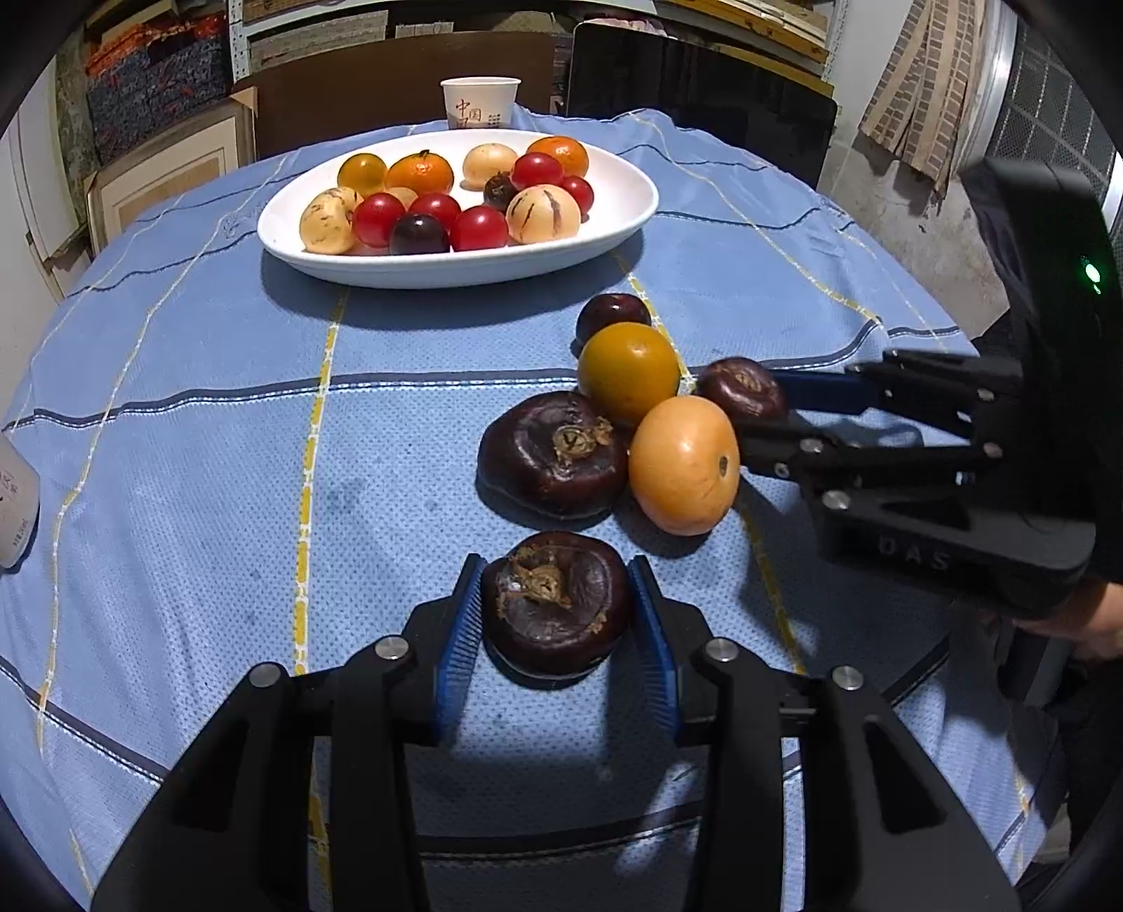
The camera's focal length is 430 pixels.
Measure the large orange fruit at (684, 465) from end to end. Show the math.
Real size: about 4.3 cm
Edge pixels: (684, 396), (684, 535)
Size in pixels = 535 - 396 = 139 px
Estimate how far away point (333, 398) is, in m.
0.159
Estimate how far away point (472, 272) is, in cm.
17.1
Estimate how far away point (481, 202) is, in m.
0.258
